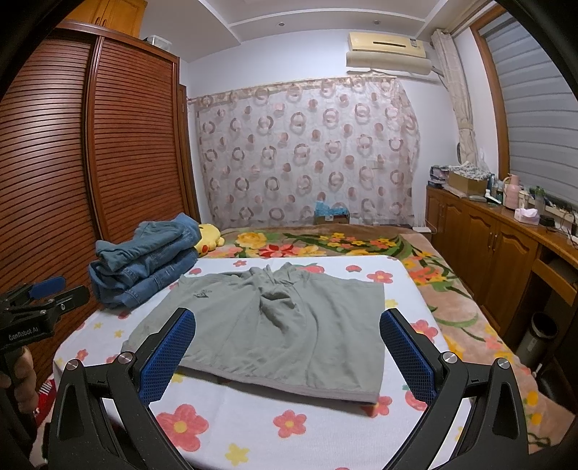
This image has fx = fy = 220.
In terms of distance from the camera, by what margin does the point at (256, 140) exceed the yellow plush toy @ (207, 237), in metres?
0.8
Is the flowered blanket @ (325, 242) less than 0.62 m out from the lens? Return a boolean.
False
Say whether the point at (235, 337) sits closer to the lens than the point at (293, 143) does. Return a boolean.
True
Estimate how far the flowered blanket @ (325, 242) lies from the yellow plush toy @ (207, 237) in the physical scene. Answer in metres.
0.7
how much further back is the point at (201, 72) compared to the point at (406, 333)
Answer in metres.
1.8
